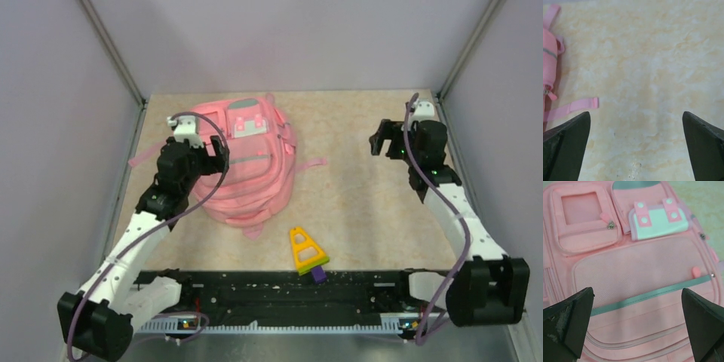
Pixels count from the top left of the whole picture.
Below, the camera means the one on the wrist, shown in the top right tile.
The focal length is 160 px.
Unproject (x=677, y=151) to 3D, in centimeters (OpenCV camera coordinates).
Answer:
(8.7, 12.1, 31.6)

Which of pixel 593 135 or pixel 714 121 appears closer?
pixel 714 121

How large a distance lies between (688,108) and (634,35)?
0.23 metres

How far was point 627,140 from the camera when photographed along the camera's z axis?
1.134 ft

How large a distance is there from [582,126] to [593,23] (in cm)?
42.0

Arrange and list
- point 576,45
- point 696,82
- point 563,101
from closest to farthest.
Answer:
point 696,82, point 563,101, point 576,45

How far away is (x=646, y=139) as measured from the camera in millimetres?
338

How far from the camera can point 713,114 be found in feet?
1.06

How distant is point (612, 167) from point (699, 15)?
0.42 metres

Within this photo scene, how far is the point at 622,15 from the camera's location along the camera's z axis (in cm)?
46.0

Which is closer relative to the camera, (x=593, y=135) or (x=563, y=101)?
(x=593, y=135)

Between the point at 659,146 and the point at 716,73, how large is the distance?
0.659 ft

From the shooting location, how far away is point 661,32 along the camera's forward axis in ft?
1.36

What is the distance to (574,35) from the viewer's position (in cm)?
47.4

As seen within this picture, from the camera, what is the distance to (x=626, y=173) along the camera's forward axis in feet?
1.06

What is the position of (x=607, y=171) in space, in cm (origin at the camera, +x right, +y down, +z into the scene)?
(-5.2, 16.5, 33.4)

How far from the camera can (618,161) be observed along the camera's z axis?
33.6 cm

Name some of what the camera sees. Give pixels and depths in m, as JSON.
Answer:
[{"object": "loose strap", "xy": [571, 107], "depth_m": 0.399}]
